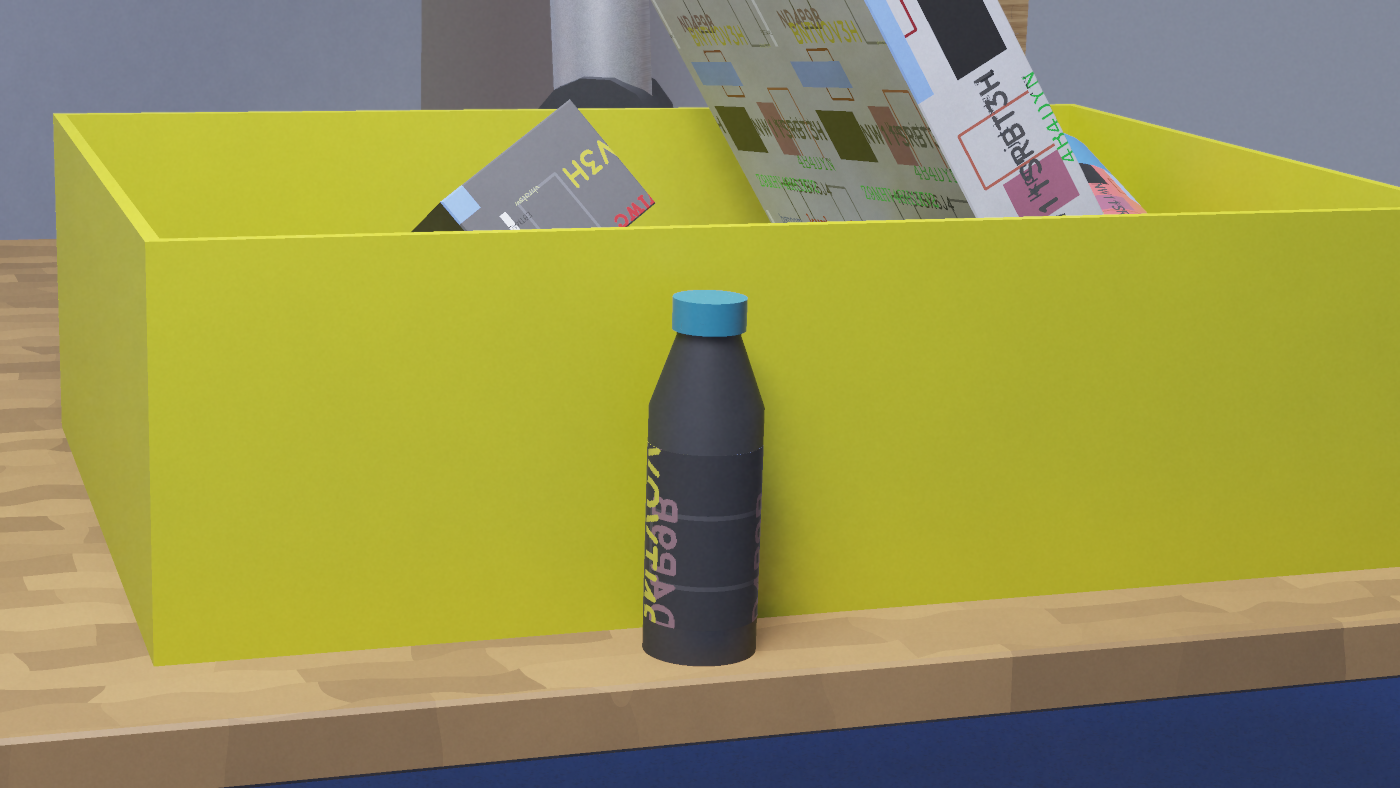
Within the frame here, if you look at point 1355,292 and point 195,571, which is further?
point 1355,292

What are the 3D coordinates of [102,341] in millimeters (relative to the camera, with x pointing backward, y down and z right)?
(-1120, -24, -268)

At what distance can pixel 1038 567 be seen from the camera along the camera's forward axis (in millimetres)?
1108

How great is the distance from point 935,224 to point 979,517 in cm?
13.4

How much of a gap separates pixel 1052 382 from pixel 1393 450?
0.183m

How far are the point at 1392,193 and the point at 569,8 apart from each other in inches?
20.94

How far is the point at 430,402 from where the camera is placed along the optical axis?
0.998 m

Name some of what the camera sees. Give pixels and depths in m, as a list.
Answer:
- bottle [704, 489]: 0.989 m

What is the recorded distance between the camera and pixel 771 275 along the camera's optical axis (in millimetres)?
1034

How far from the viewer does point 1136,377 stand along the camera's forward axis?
1.102 metres

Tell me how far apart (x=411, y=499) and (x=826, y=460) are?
0.180 metres

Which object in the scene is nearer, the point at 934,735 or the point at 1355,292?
the point at 1355,292

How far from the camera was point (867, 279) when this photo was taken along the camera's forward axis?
104.9 cm

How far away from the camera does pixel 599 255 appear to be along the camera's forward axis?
1008mm

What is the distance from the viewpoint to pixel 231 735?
93.2cm

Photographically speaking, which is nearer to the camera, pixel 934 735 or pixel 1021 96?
pixel 1021 96

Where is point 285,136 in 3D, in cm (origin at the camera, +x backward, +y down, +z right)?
(-135.1, -13.9, -22.4)

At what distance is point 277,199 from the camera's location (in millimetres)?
1357
